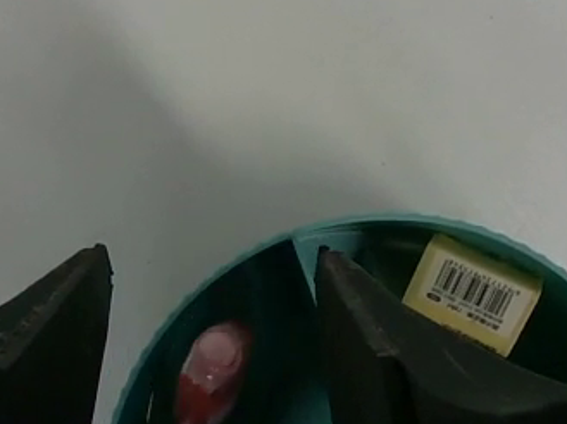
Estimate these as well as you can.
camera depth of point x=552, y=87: 11.1in.
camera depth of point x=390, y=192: 10.8in.
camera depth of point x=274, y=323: 8.9in.
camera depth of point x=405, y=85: 10.9in.
